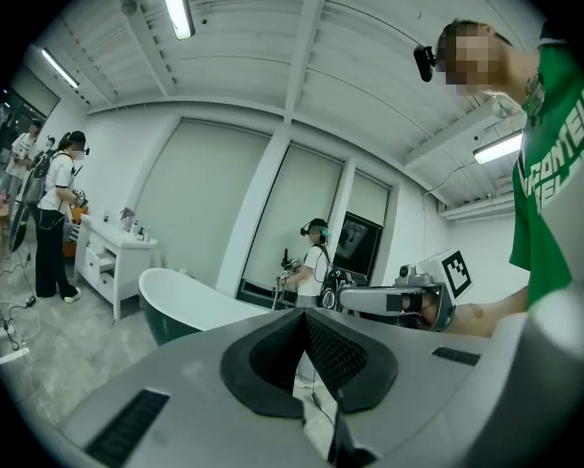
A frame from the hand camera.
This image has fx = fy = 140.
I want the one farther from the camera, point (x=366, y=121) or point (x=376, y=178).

point (x=376, y=178)

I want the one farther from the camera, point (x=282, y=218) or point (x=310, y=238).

point (x=282, y=218)

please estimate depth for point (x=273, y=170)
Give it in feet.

about 5.2 ft

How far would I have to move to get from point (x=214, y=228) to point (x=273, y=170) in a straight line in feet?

about 3.1 ft

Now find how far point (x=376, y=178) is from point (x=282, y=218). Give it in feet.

about 5.0 ft

